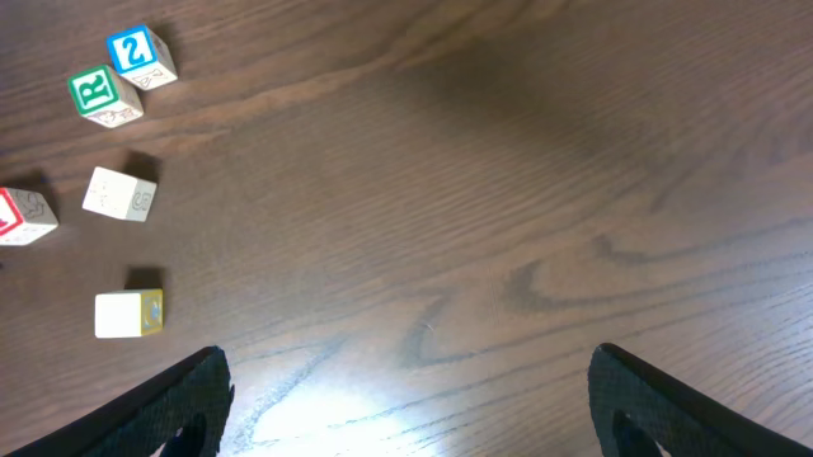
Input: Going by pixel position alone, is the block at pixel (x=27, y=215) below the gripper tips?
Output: No.
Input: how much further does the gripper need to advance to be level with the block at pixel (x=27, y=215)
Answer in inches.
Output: About 7 in.
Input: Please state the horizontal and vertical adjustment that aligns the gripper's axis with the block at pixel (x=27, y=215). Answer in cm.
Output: 26 cm left and 4 cm down.
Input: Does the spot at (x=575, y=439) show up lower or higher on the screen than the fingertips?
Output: Lower.
